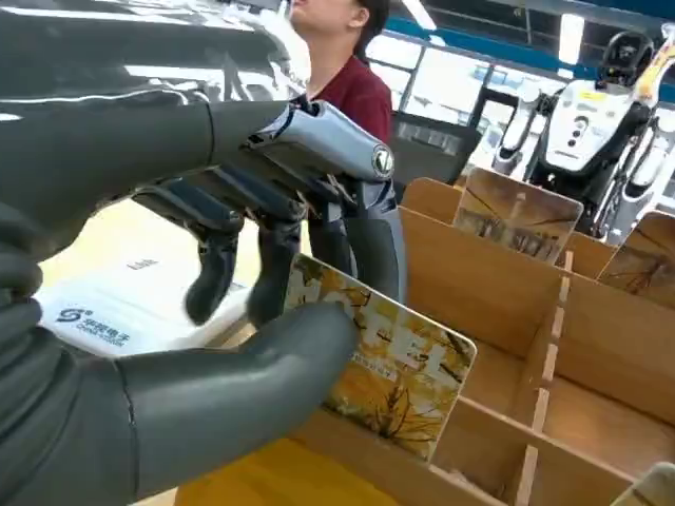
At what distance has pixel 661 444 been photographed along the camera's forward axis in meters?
0.19

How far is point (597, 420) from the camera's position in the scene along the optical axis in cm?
19.7

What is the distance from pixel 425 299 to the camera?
0.811 ft

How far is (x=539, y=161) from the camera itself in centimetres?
195.8

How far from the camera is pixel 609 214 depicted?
182.3 centimetres

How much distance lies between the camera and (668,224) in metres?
0.18

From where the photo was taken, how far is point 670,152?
5.630 feet
